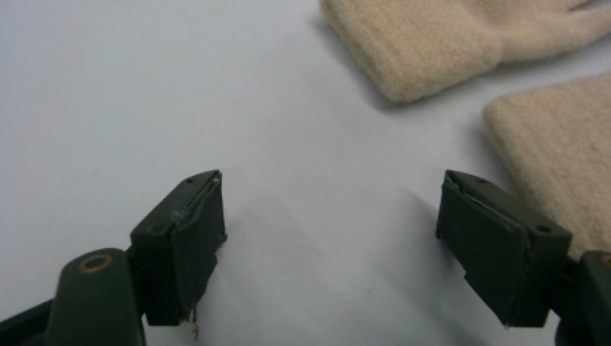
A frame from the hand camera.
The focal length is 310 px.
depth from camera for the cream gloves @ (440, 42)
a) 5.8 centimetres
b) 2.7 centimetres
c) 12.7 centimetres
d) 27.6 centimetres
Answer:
c) 12.7 centimetres
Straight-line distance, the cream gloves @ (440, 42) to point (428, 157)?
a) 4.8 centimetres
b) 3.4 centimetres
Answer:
a) 4.8 centimetres
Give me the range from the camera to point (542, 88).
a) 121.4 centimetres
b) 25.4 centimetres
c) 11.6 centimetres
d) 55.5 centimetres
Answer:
c) 11.6 centimetres
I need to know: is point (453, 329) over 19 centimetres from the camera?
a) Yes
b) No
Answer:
b) No
